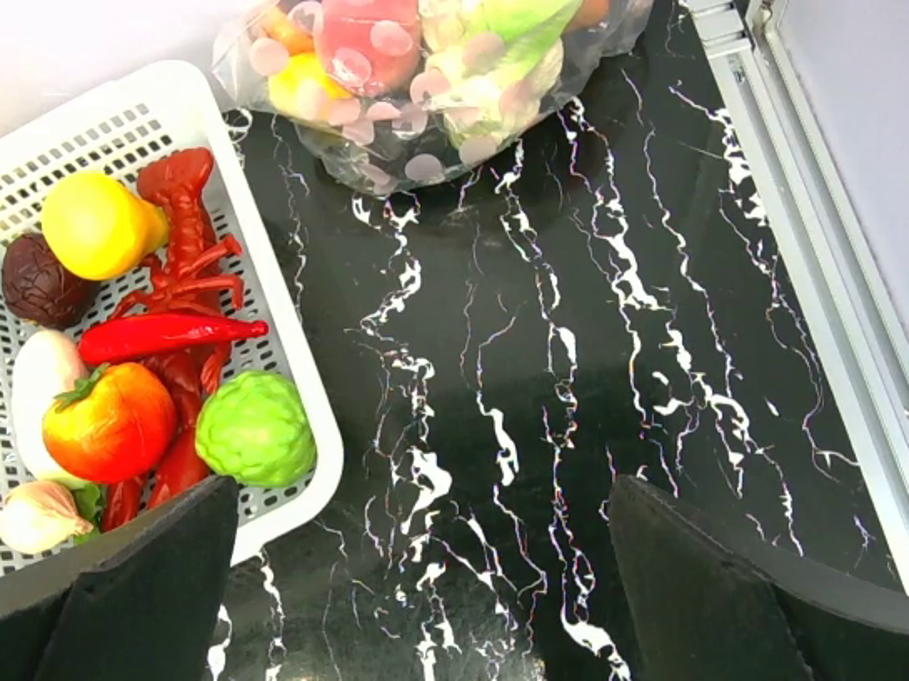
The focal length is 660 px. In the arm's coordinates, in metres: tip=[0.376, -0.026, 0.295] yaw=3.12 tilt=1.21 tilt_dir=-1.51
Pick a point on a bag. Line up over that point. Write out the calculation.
Bag: at (401, 90)
Where the gripper would land: (520, 581)
Gap right in the picture: about -0.055 m
Gap up in the picture: about 0.310 m
Picture right, in the arm's axes = (cos(yaw), sin(yaw)) = (cos(3.12), sin(3.12)) = (-1.000, 0.022)
Picture up, in the arm's axes = (-sin(yaw), cos(yaw)) = (-0.022, -1.000)
Move = gap right * picture right + gap up * picture up = -0.055 * (-1.000, 0.022) + 0.310 * (-0.022, -1.000) = (0.048, -0.311) m
Goal = tip + move = (0.376, -0.026) + (0.048, -0.311) = (0.424, -0.337) m
Length of the move = sqrt(0.048^2 + (-0.311)^2) = 0.315 m
Lined up to begin with (within 0.02 m)? 0.315 >= 0.02, so no
